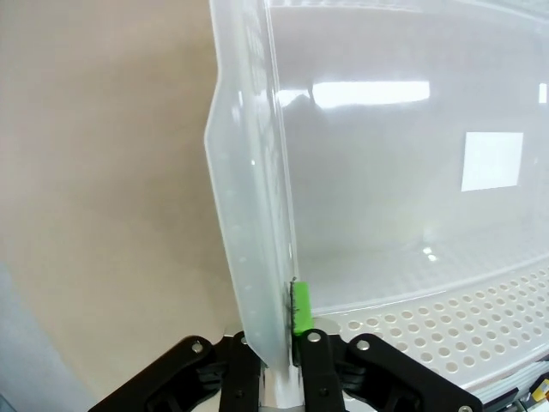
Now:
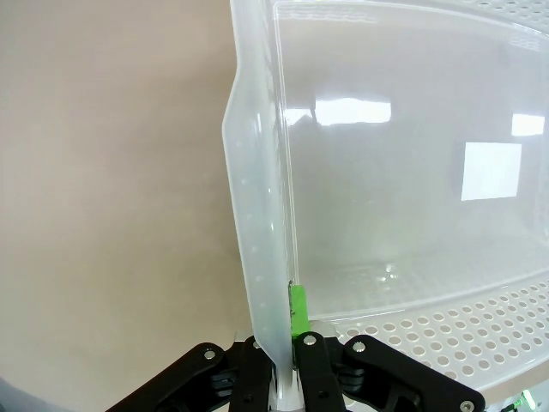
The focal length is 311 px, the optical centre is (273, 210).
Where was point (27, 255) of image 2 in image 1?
[347, 258]
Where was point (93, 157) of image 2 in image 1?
[490, 124]
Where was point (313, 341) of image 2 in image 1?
on the gripper
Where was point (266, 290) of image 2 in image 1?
moved
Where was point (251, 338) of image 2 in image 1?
on the gripper
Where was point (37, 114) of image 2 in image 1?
[421, 60]
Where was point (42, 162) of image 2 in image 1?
[424, 124]
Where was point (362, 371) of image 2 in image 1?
on the gripper
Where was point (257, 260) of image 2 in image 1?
moved
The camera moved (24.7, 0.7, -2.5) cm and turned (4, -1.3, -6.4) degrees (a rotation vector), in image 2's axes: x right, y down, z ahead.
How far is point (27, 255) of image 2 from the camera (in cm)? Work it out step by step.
Same point in image 1: (347, 258)
Lens distortion: too large to triangulate
Estimated depth ≈ 19.8 cm
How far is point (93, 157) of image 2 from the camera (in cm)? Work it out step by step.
Same point in image 1: (490, 124)
Lens distortion: too large to triangulate
Estimated depth ≈ 17.1 cm
